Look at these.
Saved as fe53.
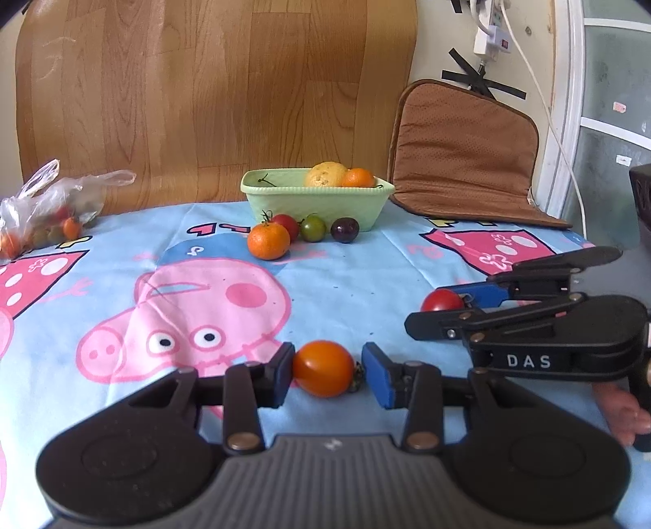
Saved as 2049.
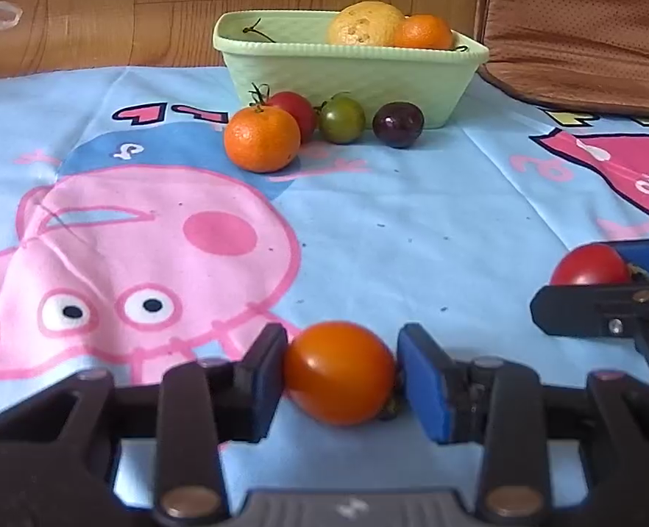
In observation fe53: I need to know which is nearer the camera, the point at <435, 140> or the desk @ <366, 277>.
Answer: the desk @ <366, 277>
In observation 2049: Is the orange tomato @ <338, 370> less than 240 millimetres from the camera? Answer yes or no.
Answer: yes
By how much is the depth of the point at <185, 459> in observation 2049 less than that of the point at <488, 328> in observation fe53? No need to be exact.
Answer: 64 millimetres
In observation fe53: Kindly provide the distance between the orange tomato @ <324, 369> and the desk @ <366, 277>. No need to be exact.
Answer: 131 millimetres
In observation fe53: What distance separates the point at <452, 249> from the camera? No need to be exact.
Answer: 306 millimetres
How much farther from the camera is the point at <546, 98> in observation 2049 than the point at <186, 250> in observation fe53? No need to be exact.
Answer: 118 millimetres
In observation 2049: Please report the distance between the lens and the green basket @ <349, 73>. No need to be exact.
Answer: 296 millimetres
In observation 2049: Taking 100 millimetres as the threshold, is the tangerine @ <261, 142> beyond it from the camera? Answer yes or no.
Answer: yes
